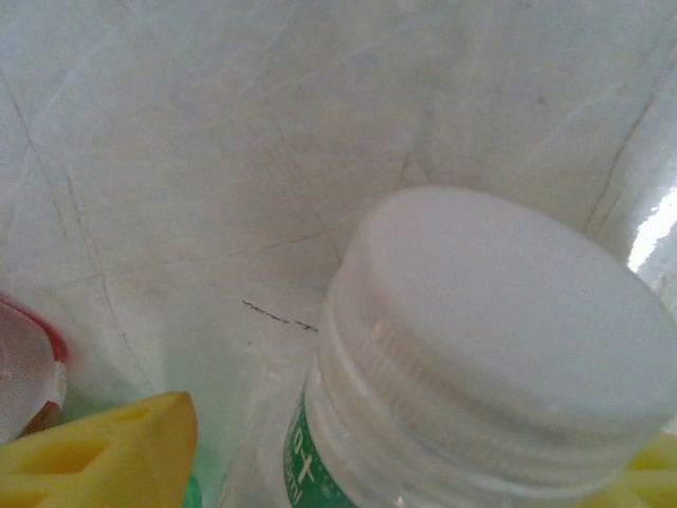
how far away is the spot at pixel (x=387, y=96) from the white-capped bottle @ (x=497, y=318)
about 4.0cm
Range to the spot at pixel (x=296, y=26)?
about 6.6cm
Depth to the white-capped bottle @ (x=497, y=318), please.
about 6.4cm
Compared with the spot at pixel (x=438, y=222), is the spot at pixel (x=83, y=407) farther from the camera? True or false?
true
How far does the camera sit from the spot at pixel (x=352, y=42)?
about 6.5cm
